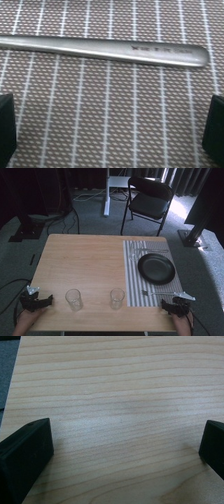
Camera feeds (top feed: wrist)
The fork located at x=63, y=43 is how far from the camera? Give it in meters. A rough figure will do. Roughly 0.12 m from the viewpoint.
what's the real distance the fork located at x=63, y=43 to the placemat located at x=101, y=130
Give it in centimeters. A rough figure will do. roughly 5 cm
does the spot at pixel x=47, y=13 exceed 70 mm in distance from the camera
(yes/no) Yes.
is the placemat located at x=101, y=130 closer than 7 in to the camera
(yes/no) Yes.
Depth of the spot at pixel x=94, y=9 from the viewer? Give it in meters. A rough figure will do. Maybe 0.13 m.
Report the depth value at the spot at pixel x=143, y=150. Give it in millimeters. 101 mm.
